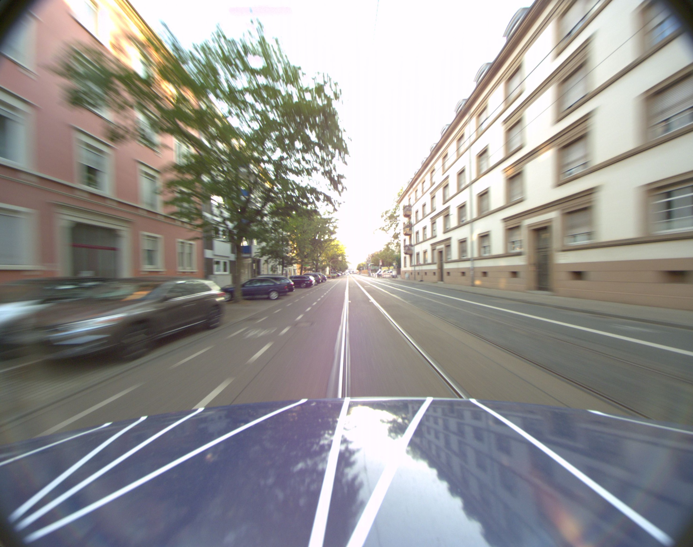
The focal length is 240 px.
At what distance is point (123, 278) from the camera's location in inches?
459

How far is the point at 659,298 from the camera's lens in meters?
8.15

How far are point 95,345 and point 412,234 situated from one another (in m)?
39.0

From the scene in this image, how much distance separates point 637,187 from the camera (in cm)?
871

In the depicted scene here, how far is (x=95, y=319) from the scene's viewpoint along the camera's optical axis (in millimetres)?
4292

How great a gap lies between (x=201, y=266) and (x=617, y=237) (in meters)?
22.7

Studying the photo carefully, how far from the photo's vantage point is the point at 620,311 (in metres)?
8.66

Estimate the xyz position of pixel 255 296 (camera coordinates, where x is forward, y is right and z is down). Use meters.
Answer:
(14.75, -5.61, 1.23)

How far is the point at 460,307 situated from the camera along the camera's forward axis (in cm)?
1100

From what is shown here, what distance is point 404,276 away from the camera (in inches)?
1823

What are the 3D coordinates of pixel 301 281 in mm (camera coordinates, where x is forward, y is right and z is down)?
(26938, -5083, 625)

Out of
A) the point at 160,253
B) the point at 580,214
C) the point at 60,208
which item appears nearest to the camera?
the point at 60,208

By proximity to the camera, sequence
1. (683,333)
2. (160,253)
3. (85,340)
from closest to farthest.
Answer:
1. (85,340)
2. (683,333)
3. (160,253)

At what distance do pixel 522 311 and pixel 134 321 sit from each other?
40.3ft

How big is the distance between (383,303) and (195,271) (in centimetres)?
1326

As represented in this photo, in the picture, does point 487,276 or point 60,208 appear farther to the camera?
point 487,276

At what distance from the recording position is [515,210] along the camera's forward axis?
49.4 ft

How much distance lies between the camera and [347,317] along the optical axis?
9.03 metres

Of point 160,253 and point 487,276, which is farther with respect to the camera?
point 487,276

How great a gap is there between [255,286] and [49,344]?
12.4 metres

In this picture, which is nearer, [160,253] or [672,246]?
[672,246]

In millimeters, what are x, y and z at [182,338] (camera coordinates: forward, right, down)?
(6779, -4616, 1719)

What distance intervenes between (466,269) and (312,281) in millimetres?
15512
